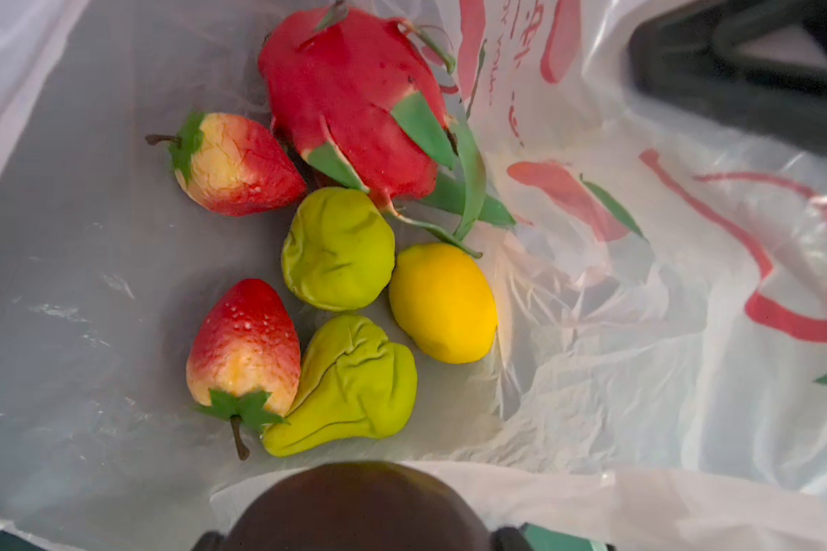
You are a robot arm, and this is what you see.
To blur out the strawberry at (247, 353) for privacy, which half of the image should I blur, left or right?
(A) left
(B) right
(A) left
Which way, leftward or rightward in the camera's view, must the strawberry at (247, 353) be slid to knock into the yellow lemon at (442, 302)?
(A) leftward
(B) rightward
(B) rightward
